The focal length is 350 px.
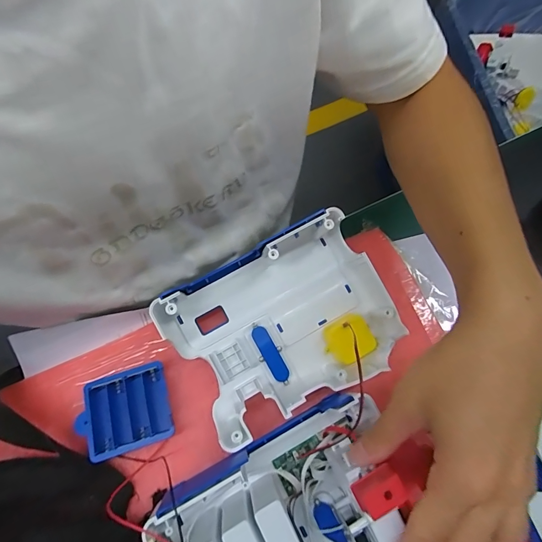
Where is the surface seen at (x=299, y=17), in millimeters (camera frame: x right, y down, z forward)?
(17, -150, 210)

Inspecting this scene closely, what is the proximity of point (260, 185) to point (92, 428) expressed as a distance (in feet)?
0.837

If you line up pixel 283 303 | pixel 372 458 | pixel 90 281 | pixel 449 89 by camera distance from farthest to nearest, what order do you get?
pixel 283 303 → pixel 90 281 → pixel 449 89 → pixel 372 458

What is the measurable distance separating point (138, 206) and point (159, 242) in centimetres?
6.2

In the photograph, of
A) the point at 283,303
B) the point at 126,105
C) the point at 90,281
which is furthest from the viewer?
the point at 283,303

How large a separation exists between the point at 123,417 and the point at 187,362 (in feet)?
0.222

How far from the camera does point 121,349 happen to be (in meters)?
0.333

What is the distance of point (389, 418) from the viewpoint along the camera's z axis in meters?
0.210

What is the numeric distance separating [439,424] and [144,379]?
0.784ft

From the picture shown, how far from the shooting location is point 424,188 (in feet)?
0.818

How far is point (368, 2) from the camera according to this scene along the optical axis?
220 mm

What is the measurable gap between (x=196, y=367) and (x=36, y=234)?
174 millimetres

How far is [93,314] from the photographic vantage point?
0.332 metres

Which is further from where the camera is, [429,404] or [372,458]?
[372,458]

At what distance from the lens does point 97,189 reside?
0.718ft

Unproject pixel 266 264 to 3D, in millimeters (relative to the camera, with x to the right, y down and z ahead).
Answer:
(-4, -6, 336)

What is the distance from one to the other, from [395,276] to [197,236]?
0.209 metres

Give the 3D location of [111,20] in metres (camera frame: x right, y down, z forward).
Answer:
(-0.068, -0.107, 0.151)

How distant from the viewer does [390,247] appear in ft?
1.245

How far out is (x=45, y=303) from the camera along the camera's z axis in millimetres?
276

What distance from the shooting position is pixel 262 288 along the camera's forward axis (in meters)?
0.332

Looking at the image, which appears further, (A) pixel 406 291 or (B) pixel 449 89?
(A) pixel 406 291

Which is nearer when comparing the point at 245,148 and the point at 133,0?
the point at 133,0
